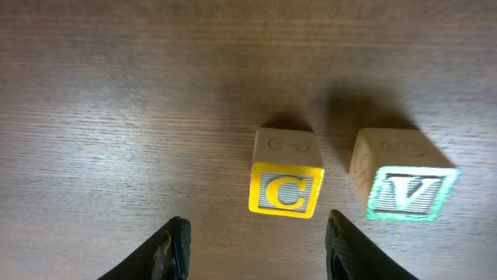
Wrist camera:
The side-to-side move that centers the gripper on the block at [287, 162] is 0.7 inches right.
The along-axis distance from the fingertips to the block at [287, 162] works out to 0.8 inches.
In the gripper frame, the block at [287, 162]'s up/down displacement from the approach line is 0.7 inches up.
